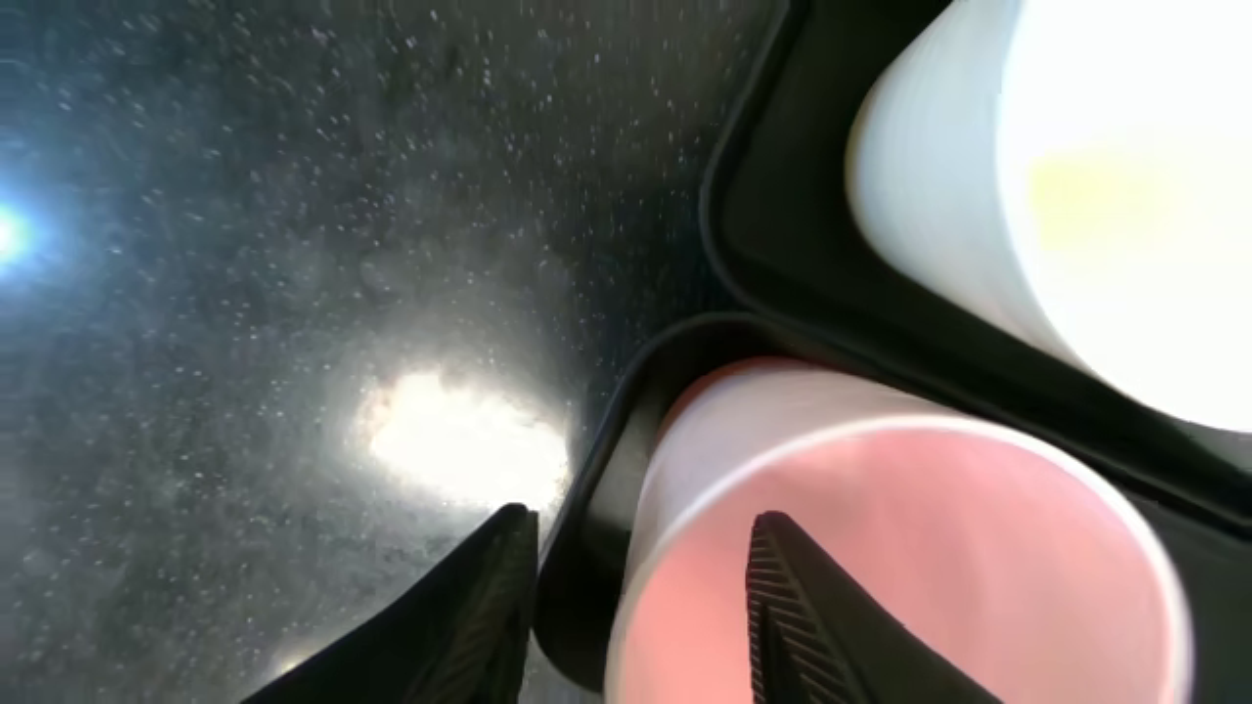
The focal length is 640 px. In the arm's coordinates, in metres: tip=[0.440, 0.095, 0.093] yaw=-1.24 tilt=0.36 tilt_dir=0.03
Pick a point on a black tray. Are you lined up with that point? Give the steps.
Black tray: at (715, 341)
Where the gripper would land: (602, 464)
Error right in the image ≈ 0.028 m
Error up in the image ≈ 0.032 m
Image right, in the arm's axes = (cos(yaw), sin(yaw)) = (cos(-1.24), sin(-1.24)) = (0.325, -0.946)
Image up, in the arm's axes = (-sin(yaw), cos(yaw)) = (0.946, 0.325)
Move = error right × image right + error up × image up = 0.028 × (0.325, -0.946) + 0.032 × (0.946, 0.325) = (0.039, -0.016) m
Target = tip + move = (0.440, 0.095) + (0.039, -0.016) = (0.479, 0.079) m
Length of the move = √(0.039² + (-0.016)²) = 0.042 m
Lined up (within 0.02 m)? 0.042 ≥ 0.02, so no
